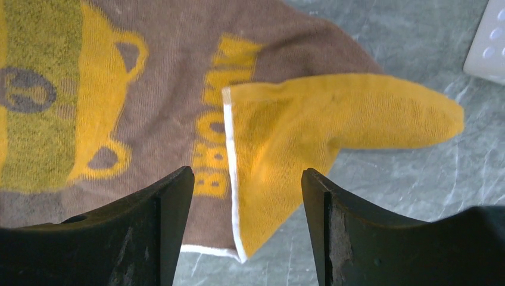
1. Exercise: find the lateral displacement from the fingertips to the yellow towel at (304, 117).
right by 0.041 metres
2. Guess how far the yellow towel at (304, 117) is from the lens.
approximately 0.197 metres
